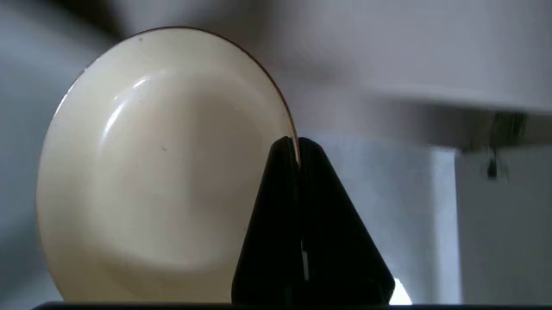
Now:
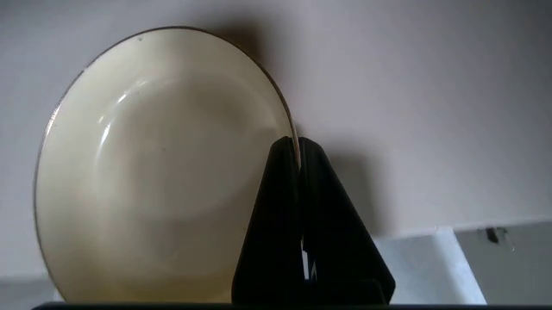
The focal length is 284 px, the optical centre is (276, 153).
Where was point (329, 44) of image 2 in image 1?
out of view
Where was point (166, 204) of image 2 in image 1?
[303, 36]
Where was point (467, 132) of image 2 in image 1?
[535, 38]
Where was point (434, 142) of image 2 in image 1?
[509, 40]
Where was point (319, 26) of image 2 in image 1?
out of view
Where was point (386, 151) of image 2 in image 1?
[475, 39]
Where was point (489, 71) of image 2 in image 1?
out of view
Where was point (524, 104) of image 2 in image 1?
out of view
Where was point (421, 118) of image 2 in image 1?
[508, 22]
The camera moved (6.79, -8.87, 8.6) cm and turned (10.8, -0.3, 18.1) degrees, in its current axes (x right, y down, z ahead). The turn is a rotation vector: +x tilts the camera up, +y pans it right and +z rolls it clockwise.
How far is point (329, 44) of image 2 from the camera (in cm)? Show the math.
Same point in image 1: out of view, so can't triangulate
Depth ≈ 16.4 cm
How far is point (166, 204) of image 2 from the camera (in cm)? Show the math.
Same point in image 1: (303, 36)
Lens distortion: small
Corrected for the turn = (303, 36) rotated by (-10.8, 0.3, -18.1) degrees = (275, 91)
Shift in y = 91 - 204 = -113 px
Pixels from centre = 91 - 153 = -62 px
Depth = (focal length · move down - pixels from centre · move ahead) / shift = (284 · (-8.87) - (-62) · 8.6) / (-113) = (-2519.08 - (-533.2)) / (-113) = -1985.88 / (-113) = 17.6 cm
